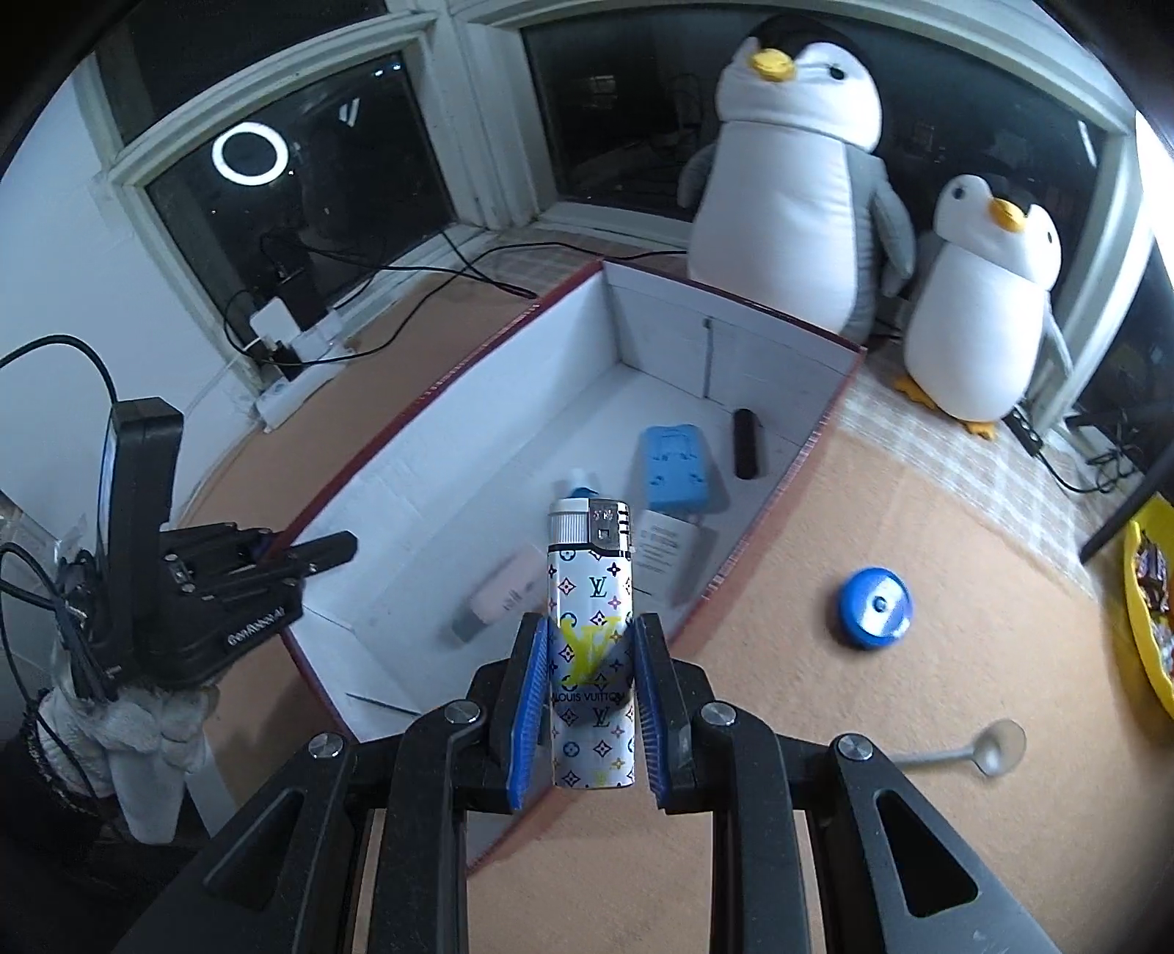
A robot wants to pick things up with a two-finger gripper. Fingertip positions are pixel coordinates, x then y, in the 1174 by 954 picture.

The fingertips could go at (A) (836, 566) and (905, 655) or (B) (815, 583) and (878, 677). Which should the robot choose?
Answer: A

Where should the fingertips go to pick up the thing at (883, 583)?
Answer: [[839, 566], [901, 655]]

